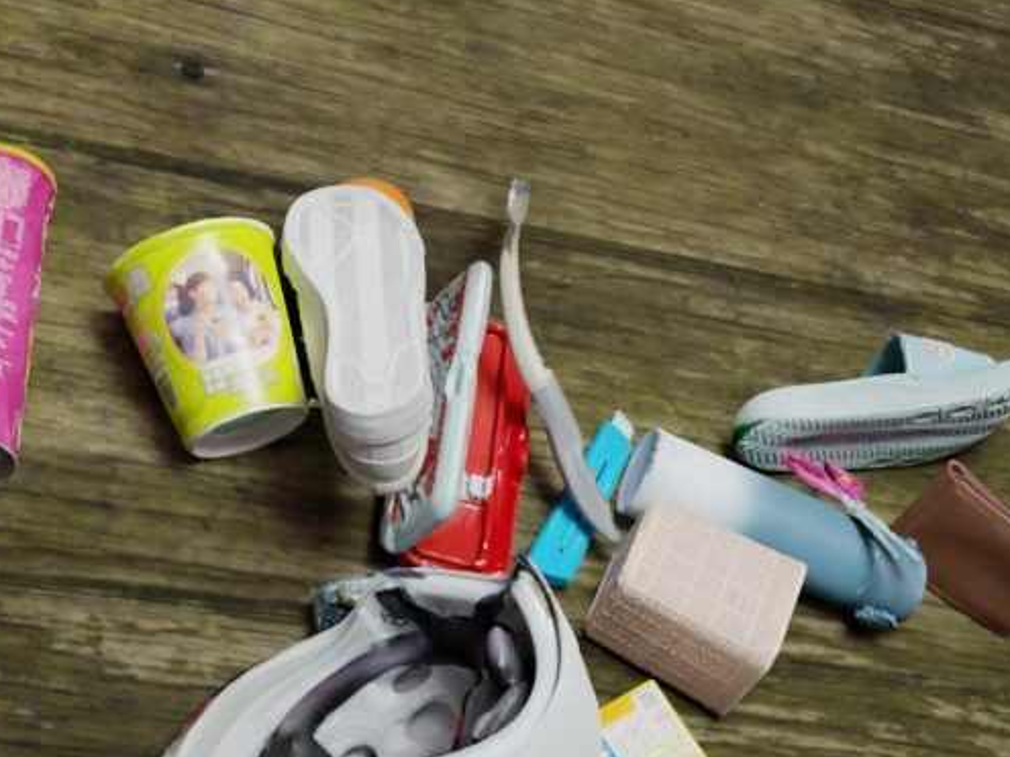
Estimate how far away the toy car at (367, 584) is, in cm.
116.2
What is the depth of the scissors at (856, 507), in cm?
128.4
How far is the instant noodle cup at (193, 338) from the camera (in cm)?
117.2
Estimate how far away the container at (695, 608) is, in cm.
122.2
